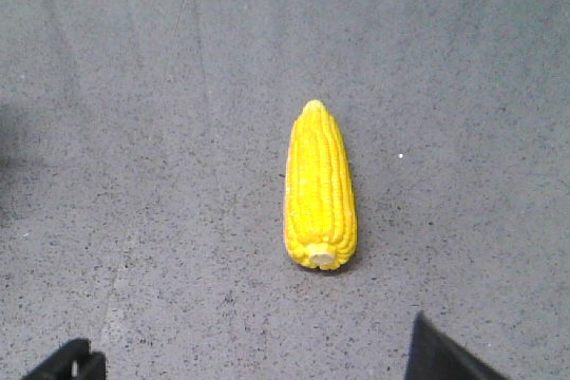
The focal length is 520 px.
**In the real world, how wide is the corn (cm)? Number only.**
4.8

